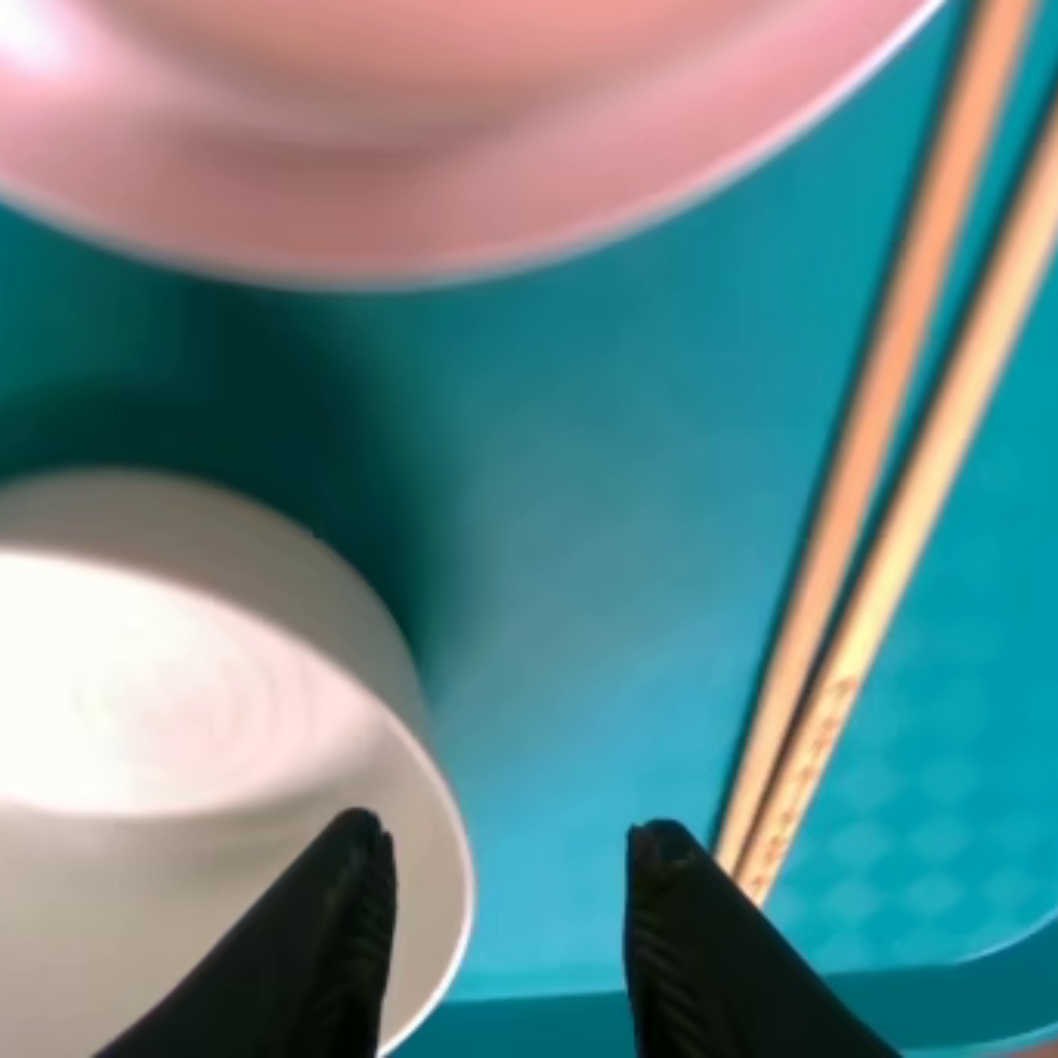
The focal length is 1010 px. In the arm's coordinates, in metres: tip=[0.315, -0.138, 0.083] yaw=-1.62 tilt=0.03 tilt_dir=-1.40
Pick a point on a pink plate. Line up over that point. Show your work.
Pink plate: pixel (54, 116)
Where the gripper would land: (495, 487)
Offset right in the image ~ -0.057 m
Offset up in the image ~ 0.060 m
Image right, in the arm's axes = (cos(yaw), sin(yaw)) = (cos(-1.62), sin(-1.62)) = (-0.049, -0.999)
Image up, in the arm's axes = (-sin(yaw), cos(yaw)) = (0.999, -0.049)
Move = offset right * image right + offset up * image up = -0.057 * (-0.049, -0.999) + 0.060 * (0.999, -0.049) = (0.063, 0.054) m
Goal = tip + move = (0.315, -0.138) + (0.063, 0.054) = (0.378, -0.084) m
Distance to move = sqrt(0.063**2 + 0.054**2) = 0.083 m
Lined up already (within 0.02 m)? 0.083 >= 0.02, so no
